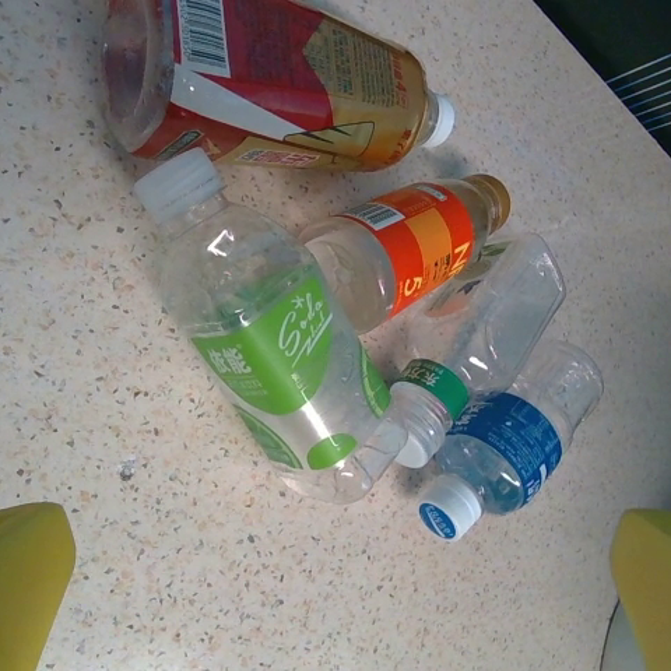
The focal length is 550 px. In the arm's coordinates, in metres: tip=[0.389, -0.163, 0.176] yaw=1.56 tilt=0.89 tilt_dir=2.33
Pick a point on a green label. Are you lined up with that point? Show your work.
Green label: at (424, 373)
Where the gripper would land if it went straight down: (72, 452)
Gap right in the image ≈ 0.168 m
Gap up in the image ≈ 0.034 m
Image right, in the arm's axes = (cos(yaw), sin(yaw)) = (cos(1.56), sin(1.56)) = (0.011, 1.000)
Image up, in the arm's axes = (-sin(yaw), cos(yaw)) = (-1.000, 0.011)
Move = gap right × image right + gap up × image up = 0.168 × (0.011, 1.000) + 0.034 × (-1.000, 0.011) = (-0.032, 0.168) m
Goal = tip + move = (0.389, -0.163) + (-0.032, 0.168) = (0.357, 0.005) m
Length of the move = √((-0.032)² + 0.168²) = 0.171 m
Lined up (within 0.02 m)? 0.171 ≥ 0.02, so no
